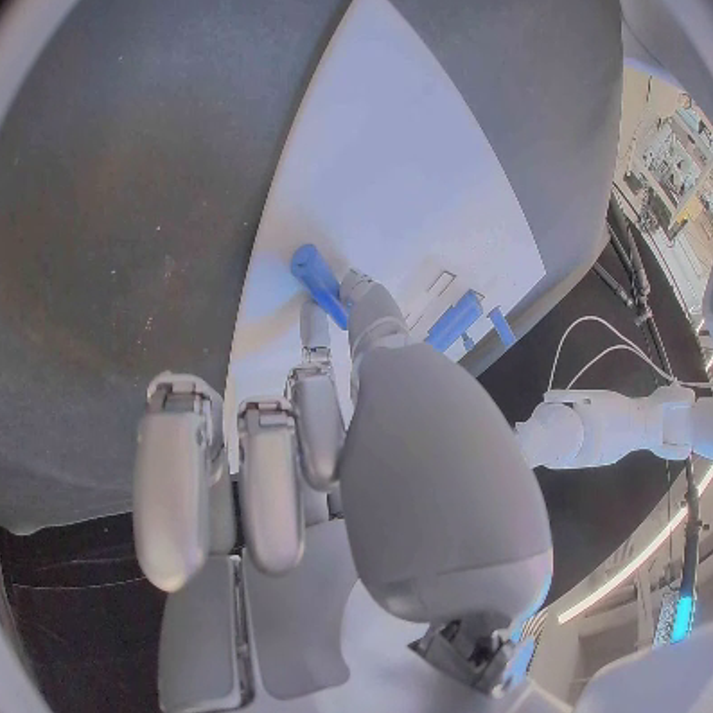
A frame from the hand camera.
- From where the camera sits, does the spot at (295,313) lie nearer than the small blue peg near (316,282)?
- No
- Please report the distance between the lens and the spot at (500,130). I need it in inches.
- Its depth is about 3.8 in.
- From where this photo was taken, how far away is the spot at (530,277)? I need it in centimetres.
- Somewhere near 27.9 cm.
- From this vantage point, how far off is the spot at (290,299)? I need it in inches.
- 5.2 in from the camera.
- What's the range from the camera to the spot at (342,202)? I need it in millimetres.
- 101 mm.
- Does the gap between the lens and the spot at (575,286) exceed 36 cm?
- Yes
